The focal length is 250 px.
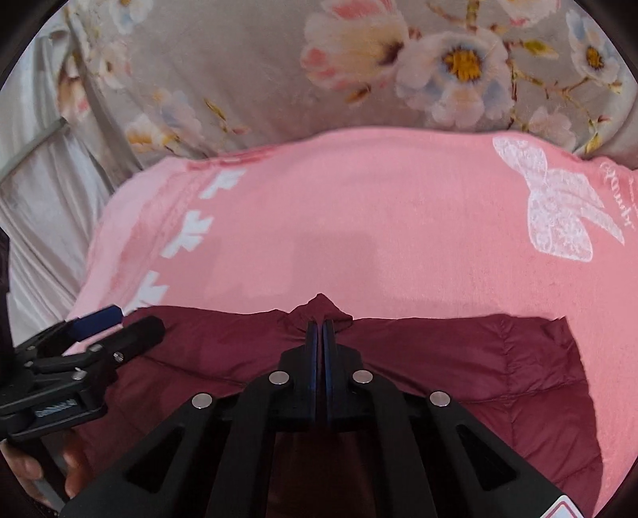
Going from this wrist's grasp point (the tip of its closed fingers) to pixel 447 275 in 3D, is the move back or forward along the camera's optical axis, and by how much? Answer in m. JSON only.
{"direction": "forward", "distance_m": 0.087}

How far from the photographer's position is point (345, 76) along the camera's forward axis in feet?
1.026

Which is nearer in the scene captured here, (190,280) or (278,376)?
(278,376)

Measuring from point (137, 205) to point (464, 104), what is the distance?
0.717 metres

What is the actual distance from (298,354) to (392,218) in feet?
0.752

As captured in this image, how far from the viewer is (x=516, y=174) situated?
27.0cm

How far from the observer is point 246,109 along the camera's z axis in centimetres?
40.1

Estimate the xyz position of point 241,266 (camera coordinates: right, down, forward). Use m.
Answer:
(-0.103, -0.003, 0.313)

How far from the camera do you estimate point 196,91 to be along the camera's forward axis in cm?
35.9

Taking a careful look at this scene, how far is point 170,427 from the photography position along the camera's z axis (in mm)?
50

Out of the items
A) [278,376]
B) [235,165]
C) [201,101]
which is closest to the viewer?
[278,376]

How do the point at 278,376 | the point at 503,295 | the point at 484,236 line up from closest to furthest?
the point at 278,376
the point at 503,295
the point at 484,236

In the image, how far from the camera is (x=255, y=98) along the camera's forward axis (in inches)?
14.69

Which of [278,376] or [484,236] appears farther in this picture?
[484,236]

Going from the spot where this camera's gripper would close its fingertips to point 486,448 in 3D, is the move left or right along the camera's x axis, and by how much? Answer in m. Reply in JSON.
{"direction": "right", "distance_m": 0.044}

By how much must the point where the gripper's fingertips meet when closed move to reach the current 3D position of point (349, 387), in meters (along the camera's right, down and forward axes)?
(0.009, 0.003, -0.054)

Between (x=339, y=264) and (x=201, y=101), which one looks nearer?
(x=339, y=264)

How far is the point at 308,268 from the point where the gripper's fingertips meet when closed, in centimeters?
15.4

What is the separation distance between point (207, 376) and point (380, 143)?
0.403 m

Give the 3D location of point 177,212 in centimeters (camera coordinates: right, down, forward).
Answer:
(-30.4, -12.0, 45.2)

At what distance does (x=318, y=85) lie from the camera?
337 millimetres

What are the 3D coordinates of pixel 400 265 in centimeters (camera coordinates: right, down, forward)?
(8.1, -0.3, 24.2)

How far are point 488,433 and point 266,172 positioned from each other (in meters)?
0.472

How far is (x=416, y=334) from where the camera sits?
15.4 centimetres

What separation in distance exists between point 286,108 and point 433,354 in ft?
1.495

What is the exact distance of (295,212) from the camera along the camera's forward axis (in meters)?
0.343

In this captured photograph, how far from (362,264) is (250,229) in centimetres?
18.8
